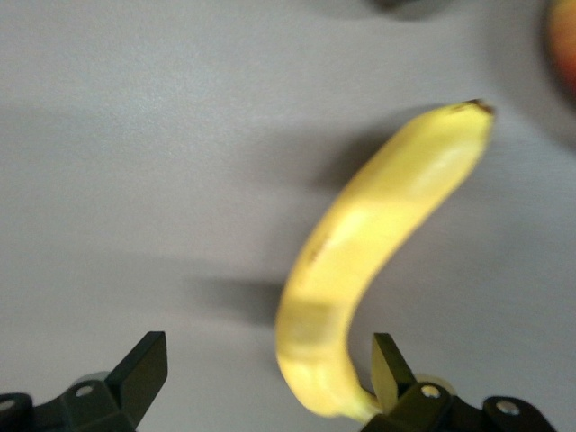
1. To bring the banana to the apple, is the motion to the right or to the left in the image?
right
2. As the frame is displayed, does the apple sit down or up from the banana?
up
